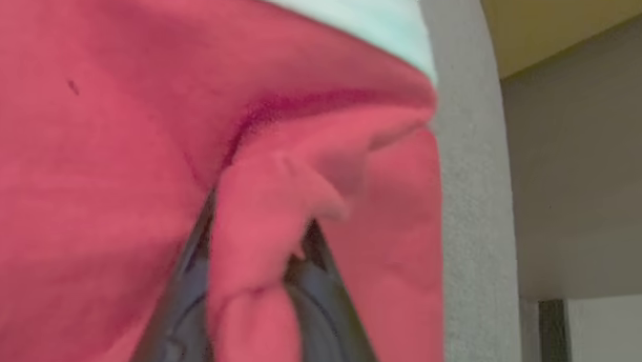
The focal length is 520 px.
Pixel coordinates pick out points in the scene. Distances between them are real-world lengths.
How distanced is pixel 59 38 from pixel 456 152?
0.662ft

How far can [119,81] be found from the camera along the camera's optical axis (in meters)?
0.144

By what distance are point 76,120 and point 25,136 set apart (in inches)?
0.57

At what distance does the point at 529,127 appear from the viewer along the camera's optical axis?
56.5cm

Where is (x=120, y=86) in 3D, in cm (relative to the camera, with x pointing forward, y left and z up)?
(14.4, 5.9, 2.7)

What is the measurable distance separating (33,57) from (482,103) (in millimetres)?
254

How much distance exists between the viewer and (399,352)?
178 mm

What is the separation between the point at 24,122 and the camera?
12.4cm

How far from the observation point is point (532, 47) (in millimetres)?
541

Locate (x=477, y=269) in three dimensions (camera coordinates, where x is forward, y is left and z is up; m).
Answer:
(0.255, -0.071, -0.041)

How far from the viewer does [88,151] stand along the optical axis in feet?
0.436

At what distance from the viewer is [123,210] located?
0.129m

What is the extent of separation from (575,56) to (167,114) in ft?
1.634

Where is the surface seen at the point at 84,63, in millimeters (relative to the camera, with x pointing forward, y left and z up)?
(140, 67, 33)

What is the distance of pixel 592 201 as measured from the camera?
507 mm

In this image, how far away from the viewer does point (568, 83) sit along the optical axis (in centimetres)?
53.8
